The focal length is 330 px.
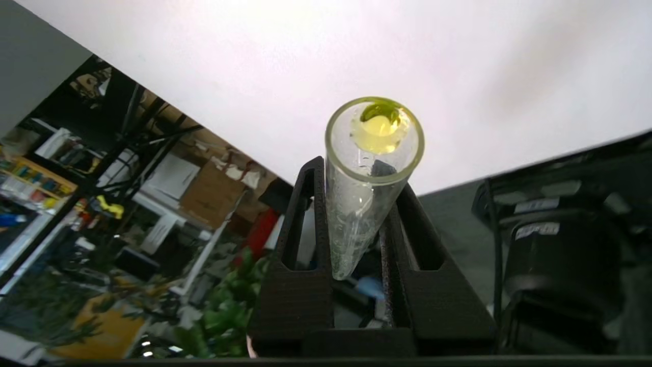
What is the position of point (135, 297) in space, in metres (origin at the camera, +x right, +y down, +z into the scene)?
(-1.408, 0.875, 2.452)

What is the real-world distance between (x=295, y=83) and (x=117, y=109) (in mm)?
1735

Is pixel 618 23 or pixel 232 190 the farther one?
pixel 232 190

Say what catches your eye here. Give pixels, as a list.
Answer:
- near-empty yellow tube [364, 188]

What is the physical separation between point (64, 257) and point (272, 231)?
1.406 meters

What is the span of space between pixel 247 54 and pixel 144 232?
2.785 metres

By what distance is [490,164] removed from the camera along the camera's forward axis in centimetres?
30.3

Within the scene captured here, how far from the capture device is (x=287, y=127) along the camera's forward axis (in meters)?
0.392

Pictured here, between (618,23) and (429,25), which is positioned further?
(429,25)

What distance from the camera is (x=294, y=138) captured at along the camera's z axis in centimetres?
40.7

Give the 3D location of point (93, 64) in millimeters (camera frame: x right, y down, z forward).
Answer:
(-1291, -656, 1831)

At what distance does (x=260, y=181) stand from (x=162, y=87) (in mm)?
2192

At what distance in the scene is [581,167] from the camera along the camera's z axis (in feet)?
0.878

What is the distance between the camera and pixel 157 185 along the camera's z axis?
2512 millimetres

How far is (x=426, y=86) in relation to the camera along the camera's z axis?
0.260 m

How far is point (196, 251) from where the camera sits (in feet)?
9.448

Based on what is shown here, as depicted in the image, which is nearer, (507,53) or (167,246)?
(507,53)

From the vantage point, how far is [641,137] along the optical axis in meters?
0.232
